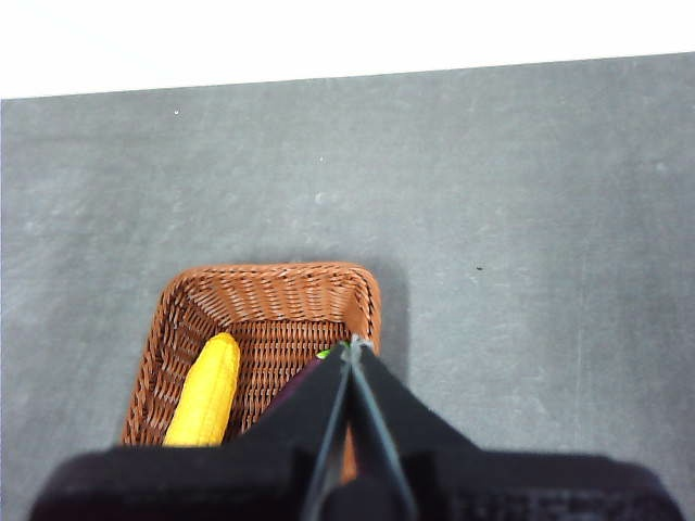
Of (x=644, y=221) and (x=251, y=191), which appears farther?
(x=251, y=191)

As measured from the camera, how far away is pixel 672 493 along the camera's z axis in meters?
0.36

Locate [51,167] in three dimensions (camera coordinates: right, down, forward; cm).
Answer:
(-37.2, -11.2, 60.2)

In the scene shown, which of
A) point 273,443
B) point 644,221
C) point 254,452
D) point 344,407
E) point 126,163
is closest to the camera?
point 254,452

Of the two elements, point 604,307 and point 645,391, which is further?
point 604,307

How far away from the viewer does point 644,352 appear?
1.349 ft

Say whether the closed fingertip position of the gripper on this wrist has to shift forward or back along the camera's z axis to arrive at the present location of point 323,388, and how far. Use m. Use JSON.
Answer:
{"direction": "back", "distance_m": 0.035}

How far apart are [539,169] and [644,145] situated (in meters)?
0.11

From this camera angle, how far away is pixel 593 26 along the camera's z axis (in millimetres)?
539

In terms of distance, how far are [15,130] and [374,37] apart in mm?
482

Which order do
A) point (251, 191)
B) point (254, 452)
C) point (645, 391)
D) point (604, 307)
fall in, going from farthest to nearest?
point (251, 191)
point (604, 307)
point (645, 391)
point (254, 452)

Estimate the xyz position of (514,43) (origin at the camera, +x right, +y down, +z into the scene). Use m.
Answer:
(0.181, -0.247, 0.565)

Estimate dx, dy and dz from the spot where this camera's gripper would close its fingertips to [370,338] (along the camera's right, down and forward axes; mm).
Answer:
(12, 37, 253)

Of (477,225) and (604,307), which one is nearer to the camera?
(604,307)

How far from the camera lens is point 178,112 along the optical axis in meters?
0.62

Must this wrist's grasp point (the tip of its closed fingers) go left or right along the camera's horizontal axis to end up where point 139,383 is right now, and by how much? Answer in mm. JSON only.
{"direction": "left", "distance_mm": 173}

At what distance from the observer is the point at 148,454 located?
5.6 centimetres

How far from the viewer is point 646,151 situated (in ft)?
1.67

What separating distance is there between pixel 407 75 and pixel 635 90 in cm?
25.8

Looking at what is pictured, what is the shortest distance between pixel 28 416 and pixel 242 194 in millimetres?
293

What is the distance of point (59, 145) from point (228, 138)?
8.71 inches

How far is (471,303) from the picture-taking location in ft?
1.48

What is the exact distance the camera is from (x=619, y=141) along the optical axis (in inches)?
20.44

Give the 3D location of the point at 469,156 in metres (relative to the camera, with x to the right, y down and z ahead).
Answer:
(0.124, -0.112, 0.534)

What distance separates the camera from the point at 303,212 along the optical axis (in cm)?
52.5

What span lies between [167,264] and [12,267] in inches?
7.04

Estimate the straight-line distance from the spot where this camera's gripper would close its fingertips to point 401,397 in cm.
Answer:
3.9
